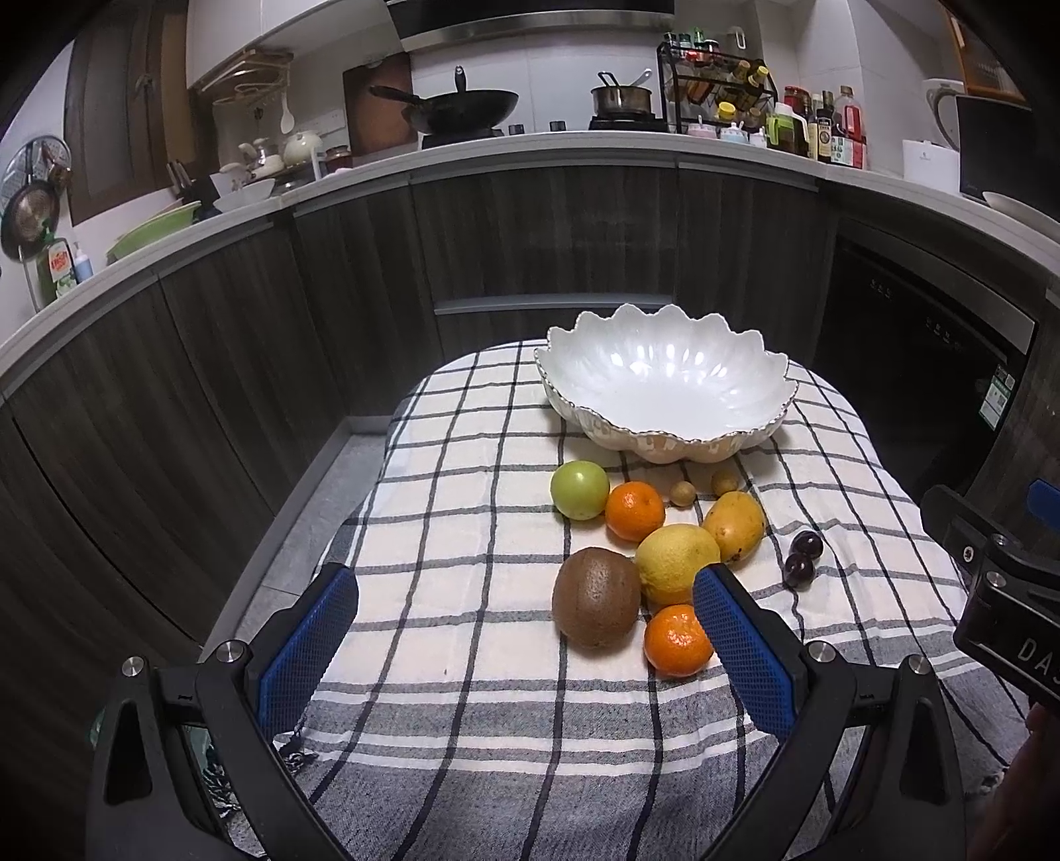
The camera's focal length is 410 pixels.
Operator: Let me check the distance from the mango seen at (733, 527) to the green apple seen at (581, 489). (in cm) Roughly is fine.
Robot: About 12 centimeters, straight-line.
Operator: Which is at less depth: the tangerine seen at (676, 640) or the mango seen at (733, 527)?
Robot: The tangerine sits closer.
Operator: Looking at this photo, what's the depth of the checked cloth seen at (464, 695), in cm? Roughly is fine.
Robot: Approximately 23 centimeters.
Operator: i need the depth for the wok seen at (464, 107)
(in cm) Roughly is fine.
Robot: That's 76 centimeters.
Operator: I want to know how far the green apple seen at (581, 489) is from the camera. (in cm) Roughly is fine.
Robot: Depth: 31 centimeters.
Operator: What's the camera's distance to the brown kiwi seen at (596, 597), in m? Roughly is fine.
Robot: Maybe 0.23 meters.
